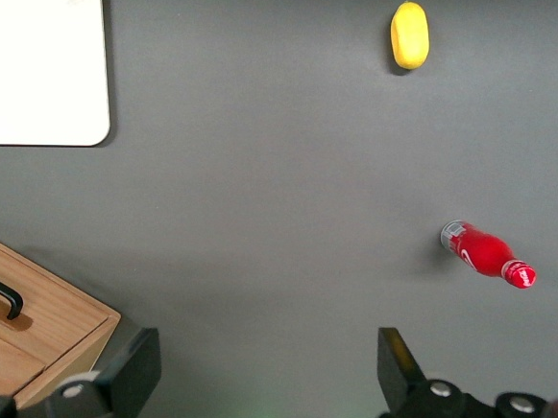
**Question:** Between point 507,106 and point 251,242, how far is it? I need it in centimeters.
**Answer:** 43.9 cm

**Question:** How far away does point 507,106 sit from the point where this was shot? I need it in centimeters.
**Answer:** 53.9 cm

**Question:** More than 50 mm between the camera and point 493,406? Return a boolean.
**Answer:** True

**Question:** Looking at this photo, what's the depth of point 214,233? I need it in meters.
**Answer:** 0.591 m

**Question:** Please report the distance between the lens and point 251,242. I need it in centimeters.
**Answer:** 59.0 cm

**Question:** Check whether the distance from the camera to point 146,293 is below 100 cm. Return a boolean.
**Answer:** True

